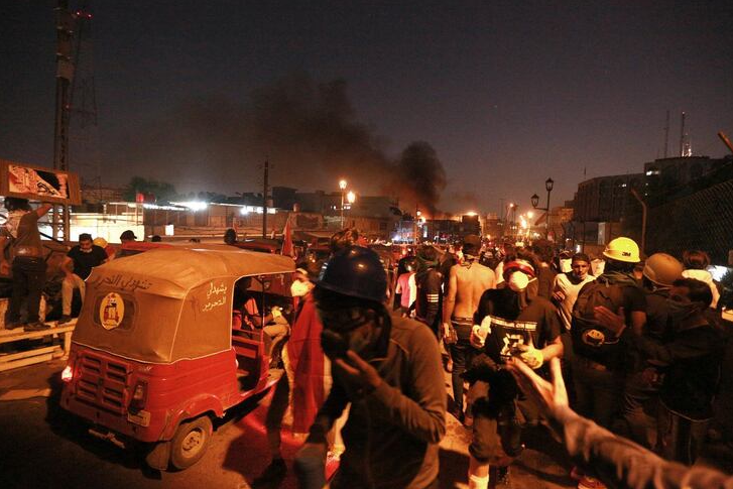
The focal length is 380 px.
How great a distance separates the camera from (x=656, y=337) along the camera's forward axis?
361 cm

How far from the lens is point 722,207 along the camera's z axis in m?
9.38

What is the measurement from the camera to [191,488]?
3.67 m

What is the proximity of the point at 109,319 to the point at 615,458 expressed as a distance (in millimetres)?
4376

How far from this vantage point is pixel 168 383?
3584 millimetres

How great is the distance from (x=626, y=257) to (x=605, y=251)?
19 cm

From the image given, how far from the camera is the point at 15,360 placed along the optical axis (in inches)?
251

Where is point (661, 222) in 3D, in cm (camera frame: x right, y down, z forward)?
(1162, -87, 1503)

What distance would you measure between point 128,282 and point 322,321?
10.1ft

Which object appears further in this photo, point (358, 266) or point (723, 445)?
point (723, 445)

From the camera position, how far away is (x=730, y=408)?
4519 millimetres

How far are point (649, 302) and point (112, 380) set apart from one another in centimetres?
540

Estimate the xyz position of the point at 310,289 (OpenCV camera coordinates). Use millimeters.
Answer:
(-591, 477, 4024)

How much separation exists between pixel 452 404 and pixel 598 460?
4471mm

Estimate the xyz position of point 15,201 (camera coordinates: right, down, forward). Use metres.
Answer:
(-5.95, -0.73, 6.53)

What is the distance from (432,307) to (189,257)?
408 centimetres

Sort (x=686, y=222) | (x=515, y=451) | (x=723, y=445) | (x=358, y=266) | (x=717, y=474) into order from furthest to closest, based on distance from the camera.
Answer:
(x=686, y=222) > (x=723, y=445) > (x=515, y=451) > (x=358, y=266) > (x=717, y=474)

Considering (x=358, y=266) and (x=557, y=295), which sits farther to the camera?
(x=557, y=295)

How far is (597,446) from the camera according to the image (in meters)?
1.35

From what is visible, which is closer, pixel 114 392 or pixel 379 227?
pixel 114 392

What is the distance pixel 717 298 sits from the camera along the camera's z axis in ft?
16.2

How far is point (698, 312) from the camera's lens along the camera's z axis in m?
3.14

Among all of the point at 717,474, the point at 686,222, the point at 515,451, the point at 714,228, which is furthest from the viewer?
the point at 686,222
